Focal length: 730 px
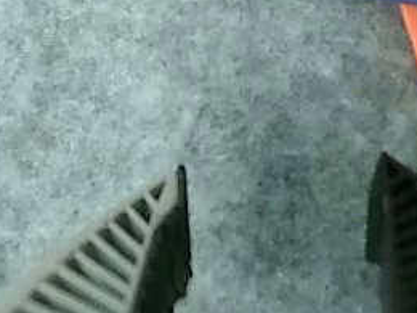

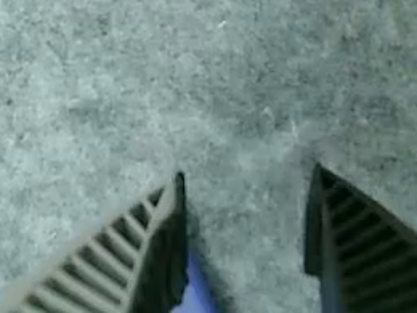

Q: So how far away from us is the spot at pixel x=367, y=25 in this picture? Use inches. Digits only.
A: 7.1
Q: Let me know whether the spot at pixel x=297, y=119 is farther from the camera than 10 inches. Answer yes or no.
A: No.
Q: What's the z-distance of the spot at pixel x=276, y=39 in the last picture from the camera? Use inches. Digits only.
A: 7.3
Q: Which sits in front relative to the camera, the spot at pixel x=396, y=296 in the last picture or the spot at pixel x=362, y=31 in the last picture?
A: spot at pixel x=396, y=296 in the last picture
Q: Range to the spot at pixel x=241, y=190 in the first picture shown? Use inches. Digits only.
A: 6.1
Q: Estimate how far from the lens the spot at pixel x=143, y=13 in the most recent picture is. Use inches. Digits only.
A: 7.5
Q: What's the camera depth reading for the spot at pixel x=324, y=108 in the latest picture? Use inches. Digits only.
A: 7.2
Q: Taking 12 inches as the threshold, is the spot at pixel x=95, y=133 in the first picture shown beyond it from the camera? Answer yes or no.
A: No.
